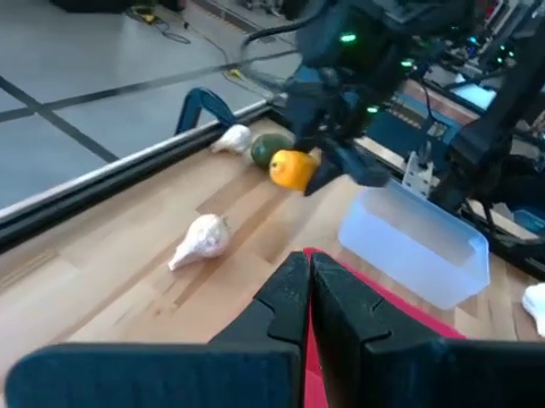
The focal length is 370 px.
measured distance point 152,255 to point 256,149 (cm): 24.3
less depth (point 256,149 vs point 152,255): point 152,255
point 31,34 vs point 166,238 depth delta (cm): 212.1
